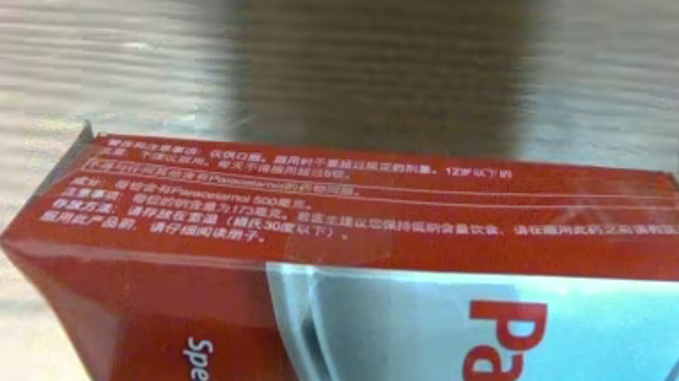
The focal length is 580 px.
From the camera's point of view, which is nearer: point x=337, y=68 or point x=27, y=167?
It looks like point x=337, y=68 is nearer.
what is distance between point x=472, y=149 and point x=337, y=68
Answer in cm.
About 4.1 centimeters apart.
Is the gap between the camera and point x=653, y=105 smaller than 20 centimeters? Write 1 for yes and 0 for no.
1
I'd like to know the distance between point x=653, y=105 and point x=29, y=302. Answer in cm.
They're about 19.4 centimeters apart.
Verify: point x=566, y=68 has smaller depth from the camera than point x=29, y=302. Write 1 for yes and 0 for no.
1
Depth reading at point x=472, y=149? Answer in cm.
Around 15.0 centimeters.
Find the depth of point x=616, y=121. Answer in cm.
Estimated at 14.2 centimeters.
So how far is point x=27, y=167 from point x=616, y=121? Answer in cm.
Looks like 16.1 centimeters.
